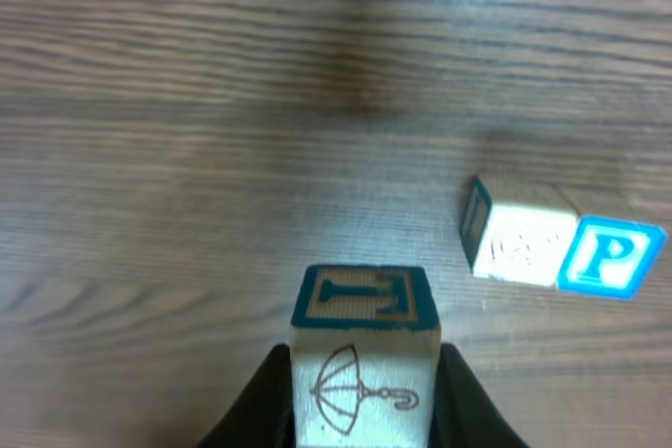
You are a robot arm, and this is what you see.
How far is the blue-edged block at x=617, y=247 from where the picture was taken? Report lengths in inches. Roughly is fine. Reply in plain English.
Depth: 5 inches.

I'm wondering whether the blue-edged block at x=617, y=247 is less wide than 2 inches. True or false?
true

